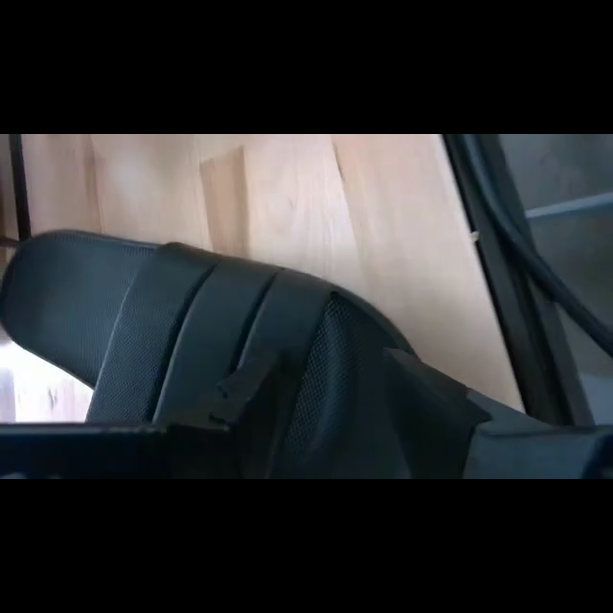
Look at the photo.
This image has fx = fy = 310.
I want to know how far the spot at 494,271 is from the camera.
about 13.7 cm
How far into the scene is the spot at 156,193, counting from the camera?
about 20.3 cm
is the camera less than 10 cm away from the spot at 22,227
no
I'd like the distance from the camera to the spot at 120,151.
about 21.6 cm
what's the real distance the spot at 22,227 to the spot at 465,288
about 31.3 cm
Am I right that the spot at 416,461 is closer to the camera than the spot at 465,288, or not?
yes
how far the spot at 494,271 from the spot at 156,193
about 20.3 cm
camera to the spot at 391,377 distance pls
about 9.5 cm
